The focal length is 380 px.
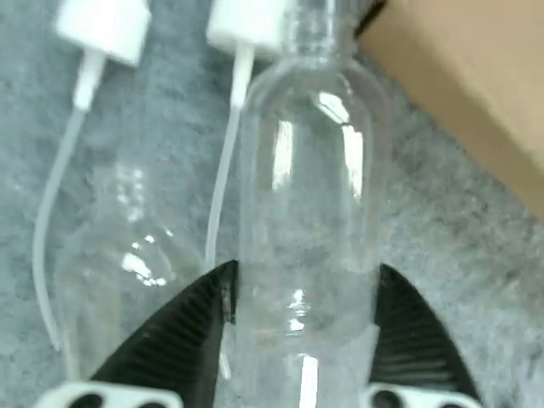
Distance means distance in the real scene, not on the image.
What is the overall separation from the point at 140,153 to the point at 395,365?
0.322ft

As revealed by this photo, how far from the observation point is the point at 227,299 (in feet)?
0.368

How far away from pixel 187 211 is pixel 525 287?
0.122m

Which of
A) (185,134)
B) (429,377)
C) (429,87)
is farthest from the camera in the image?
(185,134)

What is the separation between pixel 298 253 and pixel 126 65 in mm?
81

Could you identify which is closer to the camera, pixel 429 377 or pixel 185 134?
pixel 429 377

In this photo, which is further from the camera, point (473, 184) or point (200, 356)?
point (473, 184)

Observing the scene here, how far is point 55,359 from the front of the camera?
14.2 cm

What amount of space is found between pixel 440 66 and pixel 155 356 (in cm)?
9.1

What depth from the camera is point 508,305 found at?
13.8 centimetres

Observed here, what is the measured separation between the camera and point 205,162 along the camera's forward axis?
0.418 ft

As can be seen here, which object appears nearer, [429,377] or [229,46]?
[429,377]

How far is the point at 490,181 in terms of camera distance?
0.129 m

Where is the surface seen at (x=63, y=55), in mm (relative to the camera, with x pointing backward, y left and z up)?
(-121, 69, 47)

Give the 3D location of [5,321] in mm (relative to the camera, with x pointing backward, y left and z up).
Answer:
(-139, 100, -43)

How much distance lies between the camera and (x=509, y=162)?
104mm

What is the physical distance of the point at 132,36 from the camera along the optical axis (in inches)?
4.21

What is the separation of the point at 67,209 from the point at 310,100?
89 mm

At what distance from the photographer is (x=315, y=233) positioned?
124mm

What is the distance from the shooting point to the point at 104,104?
0.124 metres

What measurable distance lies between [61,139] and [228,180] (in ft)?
0.182

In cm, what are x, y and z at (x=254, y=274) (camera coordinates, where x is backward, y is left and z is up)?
(-12.8, 0.9, -2.3)

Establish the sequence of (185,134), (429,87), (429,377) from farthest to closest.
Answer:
(185,134), (429,87), (429,377)
